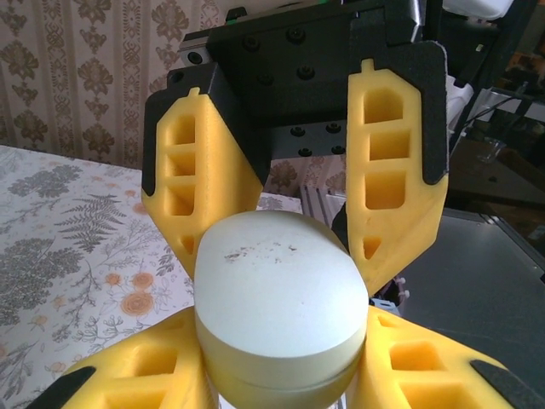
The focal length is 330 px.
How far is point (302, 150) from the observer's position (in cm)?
16.0

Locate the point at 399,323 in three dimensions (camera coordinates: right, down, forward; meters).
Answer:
(0.029, 0.028, 0.077)

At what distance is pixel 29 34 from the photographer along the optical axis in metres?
0.622

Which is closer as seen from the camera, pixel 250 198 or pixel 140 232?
pixel 250 198

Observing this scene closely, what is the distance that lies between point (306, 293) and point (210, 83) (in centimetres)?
8.0

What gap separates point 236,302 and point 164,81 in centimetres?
69.9

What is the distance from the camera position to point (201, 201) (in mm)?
105

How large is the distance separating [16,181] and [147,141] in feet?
2.050

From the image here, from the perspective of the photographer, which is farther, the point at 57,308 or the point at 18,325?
the point at 57,308

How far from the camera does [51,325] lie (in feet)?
1.243

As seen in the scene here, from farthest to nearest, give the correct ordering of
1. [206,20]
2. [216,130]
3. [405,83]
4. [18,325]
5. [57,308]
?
1. [206,20]
2. [57,308]
3. [18,325]
4. [216,130]
5. [405,83]

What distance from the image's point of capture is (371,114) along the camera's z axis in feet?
0.317

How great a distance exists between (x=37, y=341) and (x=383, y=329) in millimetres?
423

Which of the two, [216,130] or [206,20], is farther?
[206,20]

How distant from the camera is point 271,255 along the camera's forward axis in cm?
8.0

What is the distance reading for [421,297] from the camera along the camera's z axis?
0.566 metres

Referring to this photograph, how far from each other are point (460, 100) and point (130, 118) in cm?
62.4

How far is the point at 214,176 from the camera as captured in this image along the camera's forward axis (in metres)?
0.111

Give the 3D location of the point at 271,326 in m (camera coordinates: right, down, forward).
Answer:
(-0.001, 0.023, 0.063)

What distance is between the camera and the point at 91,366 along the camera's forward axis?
0.062 m

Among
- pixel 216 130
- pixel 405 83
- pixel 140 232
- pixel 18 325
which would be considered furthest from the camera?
pixel 140 232

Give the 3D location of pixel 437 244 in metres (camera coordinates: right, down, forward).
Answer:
(0.357, 0.086, 0.727)

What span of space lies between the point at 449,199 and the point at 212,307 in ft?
4.013
